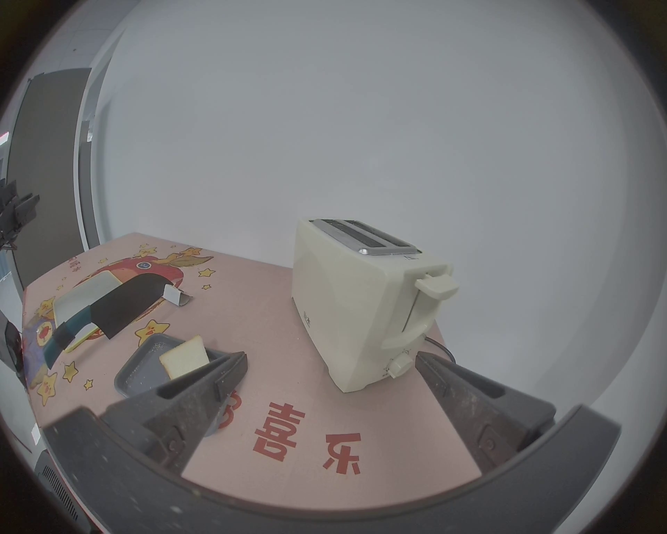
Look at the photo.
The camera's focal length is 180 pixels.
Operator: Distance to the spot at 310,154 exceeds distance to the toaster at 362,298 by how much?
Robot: Approximately 7.8 in.
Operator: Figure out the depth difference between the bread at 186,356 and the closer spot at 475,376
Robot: Approximately 4.4 in.
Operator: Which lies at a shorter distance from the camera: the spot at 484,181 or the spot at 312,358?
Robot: The spot at 312,358.
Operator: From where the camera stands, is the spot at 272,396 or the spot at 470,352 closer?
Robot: The spot at 272,396.
